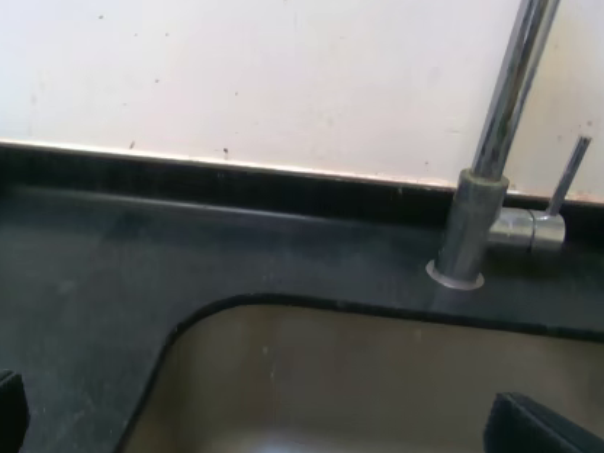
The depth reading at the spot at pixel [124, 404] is 26.8 cm.
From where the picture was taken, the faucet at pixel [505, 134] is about 37.9 cm away.
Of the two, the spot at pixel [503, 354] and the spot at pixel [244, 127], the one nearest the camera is the spot at pixel [503, 354].
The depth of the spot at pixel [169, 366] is 31.7 cm.
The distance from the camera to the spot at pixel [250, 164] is 51.0 cm.
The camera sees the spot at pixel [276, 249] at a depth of 44.6 cm.
